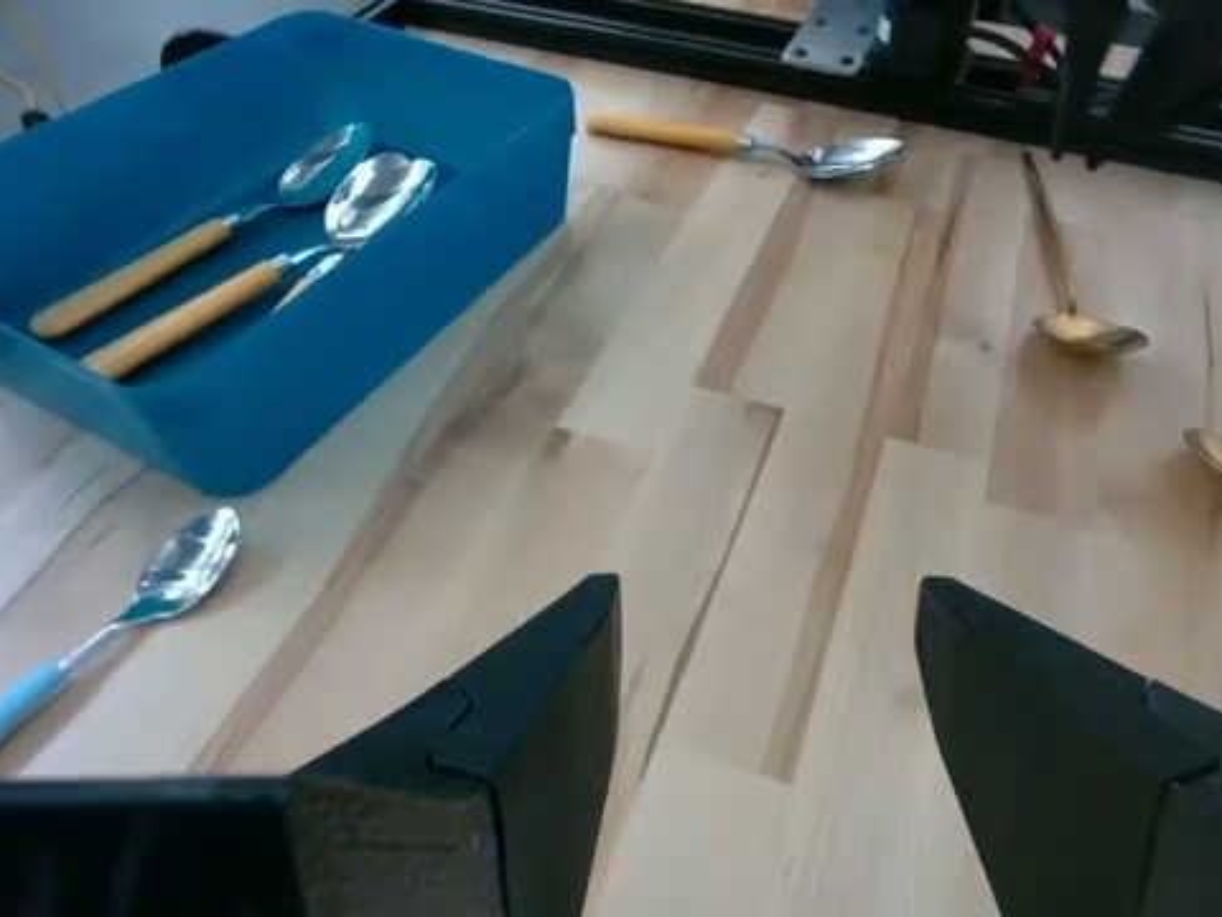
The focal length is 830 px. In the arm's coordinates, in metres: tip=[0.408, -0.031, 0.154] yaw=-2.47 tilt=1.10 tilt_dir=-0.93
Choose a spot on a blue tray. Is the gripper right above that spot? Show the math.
Blue tray: pixel (31, 217)
Where the gripper would land: below the image
Gap right in the image ≈ -0.300 m
Gap up in the image ≈ 0.268 m
Image right, in the arm's axes = (cos(yaw), sin(yaw)) = (cos(-2.47), sin(-2.47)) = (-0.783, -0.622)
Image up, in the arm's axes = (-sin(yaw), cos(yaw)) = (0.622, -0.783)
Move = gap right · image right + gap up · image up = -0.300 · (-0.783, -0.622) + 0.268 · (0.622, -0.783) = (0.402, -0.023) m
Target = tip + move = (0.408, -0.031) + (0.402, -0.023) = (0.810, -0.054) m
Distance to move = √(0.402² + (-0.023)²) = 0.403 m
Lined up (within 0.02 m)? 0.403 ≥ 0.02, so no
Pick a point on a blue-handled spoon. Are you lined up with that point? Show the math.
Blue-handled spoon: pixel (184, 571)
Where the gripper would land: below the image
Gap right in the image ≈ -0.178 m
Gap up in the image ≈ 0.106 m
Image right, in the arm's axes = (cos(yaw), sin(yaw)) = (cos(-2.47), sin(-2.47)) = (-0.783, -0.622)
Image up, in the arm's axes = (-sin(yaw), cos(yaw)) = (0.622, -0.783)
Move = gap right · image right + gap up · image up = -0.178 · (-0.783, -0.622) + 0.106 · (0.622, -0.783) = (0.205, 0.028) m
Target = tip + move = (0.408, -0.031) + (0.205, 0.028) = (0.613, -0.003) m
Distance to move = √(0.205² + 0.028²) = 0.207 m
Lined up (within 0.02 m)? 0.207 ≥ 0.02, so no
